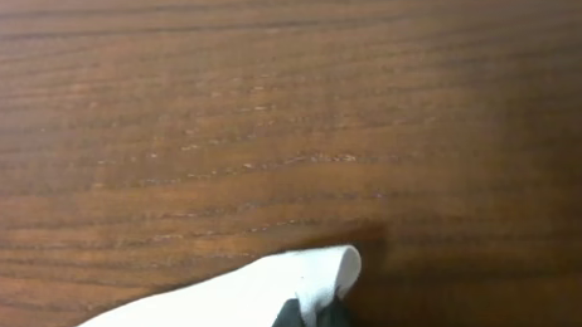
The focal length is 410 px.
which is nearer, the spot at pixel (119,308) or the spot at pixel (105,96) The spot at pixel (119,308)
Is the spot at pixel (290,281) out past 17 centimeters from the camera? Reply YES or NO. NO
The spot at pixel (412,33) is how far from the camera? 12.3 centimeters
